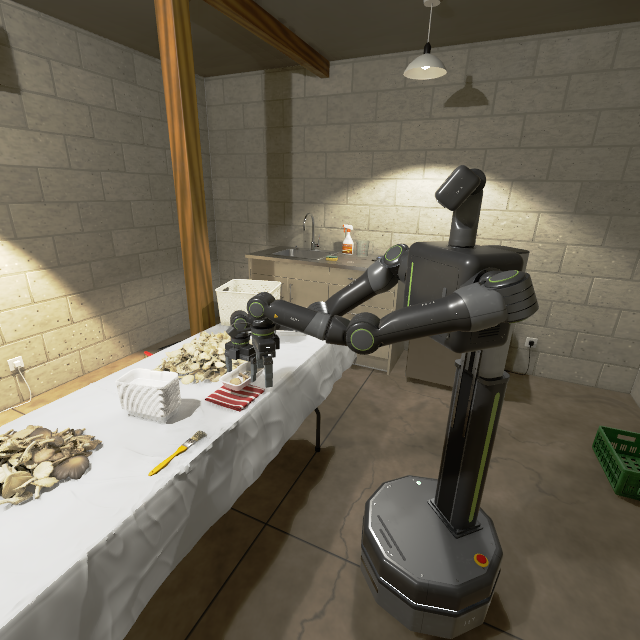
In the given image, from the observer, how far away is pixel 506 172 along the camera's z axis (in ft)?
8.985

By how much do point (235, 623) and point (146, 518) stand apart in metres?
0.755

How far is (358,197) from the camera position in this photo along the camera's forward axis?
3.273m

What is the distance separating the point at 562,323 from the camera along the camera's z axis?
2888mm

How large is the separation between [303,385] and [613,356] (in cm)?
269.3

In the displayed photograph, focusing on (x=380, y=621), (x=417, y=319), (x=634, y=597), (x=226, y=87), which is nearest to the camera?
(x=417, y=319)

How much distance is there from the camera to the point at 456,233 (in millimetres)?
978

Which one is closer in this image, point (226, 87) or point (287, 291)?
point (287, 291)

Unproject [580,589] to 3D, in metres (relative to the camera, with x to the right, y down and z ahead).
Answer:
(1.039, 1.075, 1.423)

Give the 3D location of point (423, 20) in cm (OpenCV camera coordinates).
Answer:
(65.8, -190.4, 226.8)

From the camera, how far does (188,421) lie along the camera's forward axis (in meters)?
1.168

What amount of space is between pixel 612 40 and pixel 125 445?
3.493 meters

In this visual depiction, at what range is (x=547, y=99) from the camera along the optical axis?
2509 mm

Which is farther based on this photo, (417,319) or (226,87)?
(226,87)

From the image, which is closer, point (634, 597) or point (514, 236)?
point (634, 597)

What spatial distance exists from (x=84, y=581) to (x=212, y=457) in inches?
15.38

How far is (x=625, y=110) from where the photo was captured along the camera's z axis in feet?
7.742

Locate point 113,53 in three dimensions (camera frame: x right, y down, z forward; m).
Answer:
(-1.578, -2.037, 2.728)

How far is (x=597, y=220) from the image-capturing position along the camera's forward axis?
8.511ft

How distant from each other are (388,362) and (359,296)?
73.32 inches

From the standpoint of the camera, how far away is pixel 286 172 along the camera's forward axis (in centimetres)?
349.3

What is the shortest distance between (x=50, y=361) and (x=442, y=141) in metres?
3.475

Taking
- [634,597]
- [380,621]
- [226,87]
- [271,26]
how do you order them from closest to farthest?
[380,621]
[634,597]
[271,26]
[226,87]
